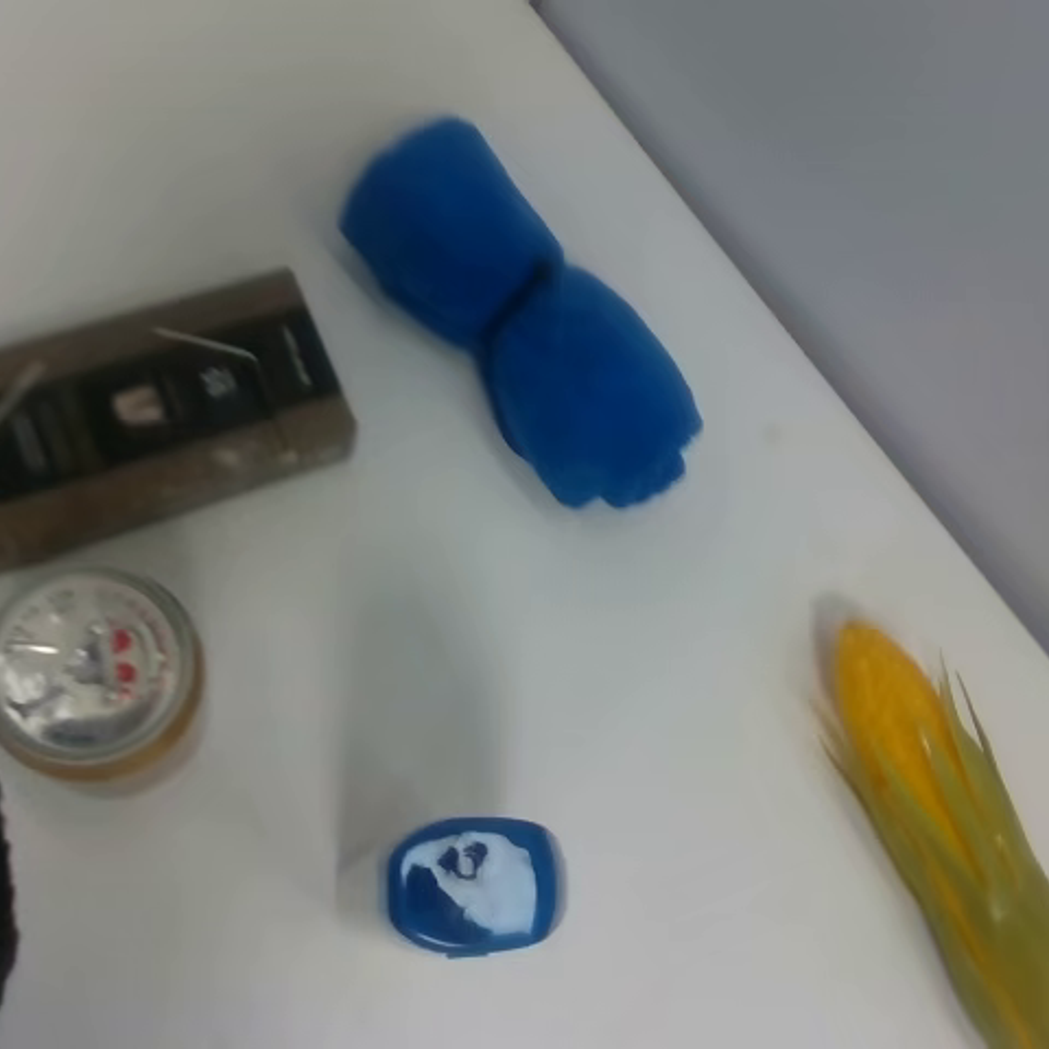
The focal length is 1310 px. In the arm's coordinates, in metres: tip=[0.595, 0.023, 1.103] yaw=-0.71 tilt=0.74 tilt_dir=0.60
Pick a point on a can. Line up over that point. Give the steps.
Can: at (88, 661)
Spot straight below the gripper: (286, 946)
Gap right in the image ≈ -0.068 m
Gap up in the image ≈ 0.080 m
Image right, in the arm's axes = (cos(yaw), sin(yaw)) = (cos(-0.71), sin(-0.71)) = (0.758, -0.652)
Image up, in the arm's axes = (-sin(yaw), cos(yaw)) = (0.652, 0.758)
Move = gap right · image right + gap up · image up = -0.068 · (0.758, -0.652) + 0.080 · (0.652, 0.758) = (0.001, 0.105) m
Target = tip + move = (0.595, 0.023) + (0.001, 0.105) = (0.596, 0.128) m
Distance to move = √(0.001² + 0.105²) = 0.105 m
Lined up before moving (within 0.02 m)? 0.105 ≥ 0.02, so no
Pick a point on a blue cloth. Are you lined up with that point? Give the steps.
Blue cloth: at (588, 394)
Spot straight below the gripper: (286, 946)
Gap right in the image ≈ 0.097 m
Gap up in the image ≈ 0.194 m
Image right, in the arm's axes = (cos(yaw), sin(yaw)) = (cos(-0.71), sin(-0.71)) = (0.758, -0.652)
Image up, in the arm's axes = (-sin(yaw), cos(yaw)) = (0.652, 0.758)
Move = gap right · image right + gap up · image up = 0.097 · (0.758, -0.652) + 0.194 · (0.652, 0.758) = (0.200, 0.084) m
Target = tip + move = (0.595, 0.023) + (0.200, 0.084) = (0.795, 0.107) m
Distance to move = √(0.200² + 0.084²) = 0.217 m
Lined up (within 0.02 m)? 0.217 ≥ 0.02, so no
